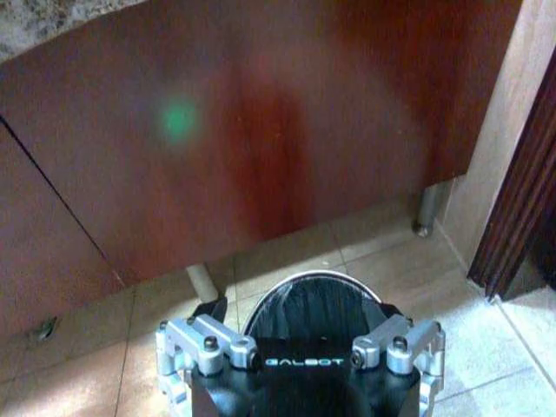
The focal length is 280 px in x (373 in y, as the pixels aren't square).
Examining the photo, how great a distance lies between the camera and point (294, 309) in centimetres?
51.0

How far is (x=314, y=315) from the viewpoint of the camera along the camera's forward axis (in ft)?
1.670

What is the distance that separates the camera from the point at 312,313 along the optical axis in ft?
1.674
